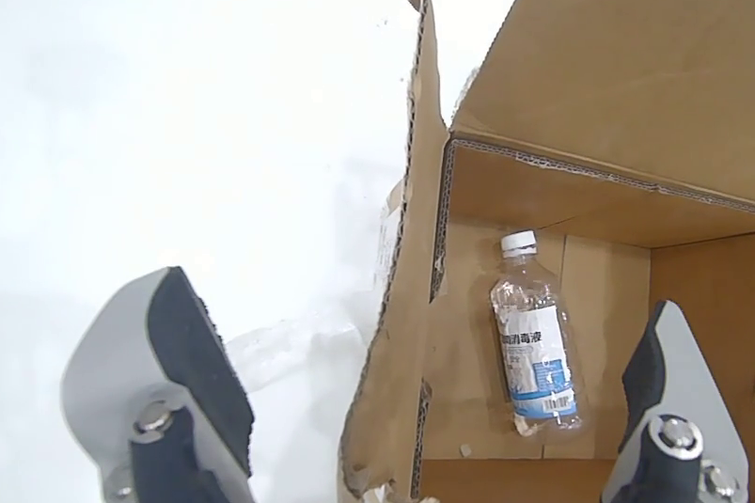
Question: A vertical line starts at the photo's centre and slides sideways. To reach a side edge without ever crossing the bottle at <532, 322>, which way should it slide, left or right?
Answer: left

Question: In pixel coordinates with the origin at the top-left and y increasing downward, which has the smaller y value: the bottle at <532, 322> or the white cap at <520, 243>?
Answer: the white cap

